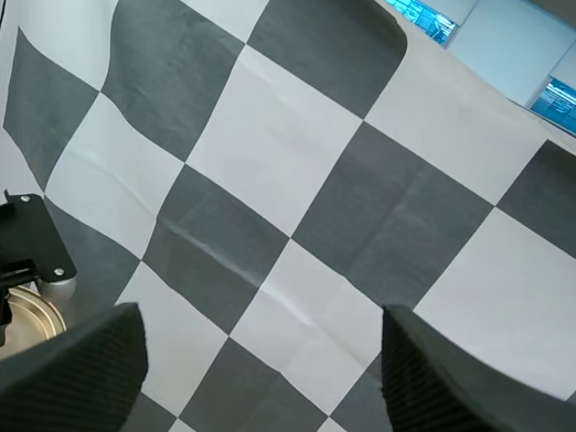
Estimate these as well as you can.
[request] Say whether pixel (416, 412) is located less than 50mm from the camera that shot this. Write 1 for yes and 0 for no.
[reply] 0
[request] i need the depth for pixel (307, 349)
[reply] ~500mm
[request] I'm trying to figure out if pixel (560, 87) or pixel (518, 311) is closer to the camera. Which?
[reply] pixel (518, 311)
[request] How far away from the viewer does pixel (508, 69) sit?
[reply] ~4677mm
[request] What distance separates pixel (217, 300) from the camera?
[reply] ~541mm
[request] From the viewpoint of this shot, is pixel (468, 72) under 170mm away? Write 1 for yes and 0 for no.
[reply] 0
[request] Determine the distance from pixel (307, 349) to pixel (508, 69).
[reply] ~5194mm
